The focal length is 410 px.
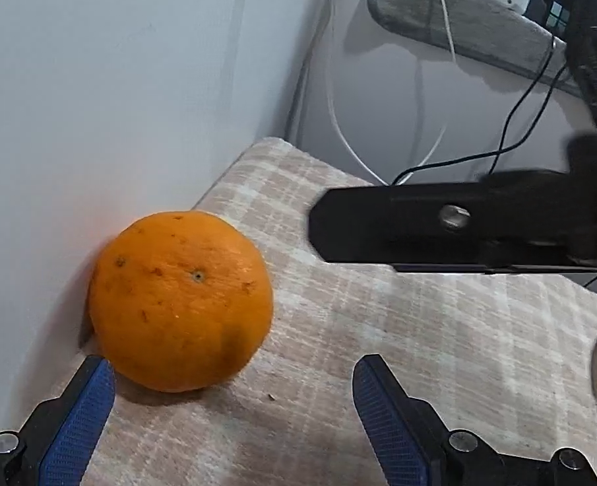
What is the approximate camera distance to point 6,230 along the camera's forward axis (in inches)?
3.41

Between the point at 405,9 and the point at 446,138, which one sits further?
the point at 446,138

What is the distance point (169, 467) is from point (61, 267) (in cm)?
8.2

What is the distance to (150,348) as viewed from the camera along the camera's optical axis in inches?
5.00

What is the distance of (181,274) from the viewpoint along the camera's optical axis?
0.134 m

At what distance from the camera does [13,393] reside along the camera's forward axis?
108 mm

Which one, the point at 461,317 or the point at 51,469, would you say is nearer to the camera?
the point at 51,469

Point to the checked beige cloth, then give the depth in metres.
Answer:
(375, 344), 0.206 metres

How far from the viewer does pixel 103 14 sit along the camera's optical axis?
9.2 cm

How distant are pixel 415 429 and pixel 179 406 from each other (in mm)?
101

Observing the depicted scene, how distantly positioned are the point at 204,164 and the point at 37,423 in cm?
18.4

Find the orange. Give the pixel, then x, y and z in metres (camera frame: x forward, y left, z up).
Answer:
(181,301), at (0.131, 0.039, -0.020)

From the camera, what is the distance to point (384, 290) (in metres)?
0.240

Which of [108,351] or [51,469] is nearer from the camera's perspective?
[51,469]

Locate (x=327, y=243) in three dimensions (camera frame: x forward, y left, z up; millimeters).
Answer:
(98, -7, 0)

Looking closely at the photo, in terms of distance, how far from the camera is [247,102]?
0.279 meters

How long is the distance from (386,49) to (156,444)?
1.418ft

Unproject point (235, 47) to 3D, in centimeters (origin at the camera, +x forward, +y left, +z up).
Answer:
(20.9, 3.2, 11.1)

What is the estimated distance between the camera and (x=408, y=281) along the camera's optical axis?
0.252 metres
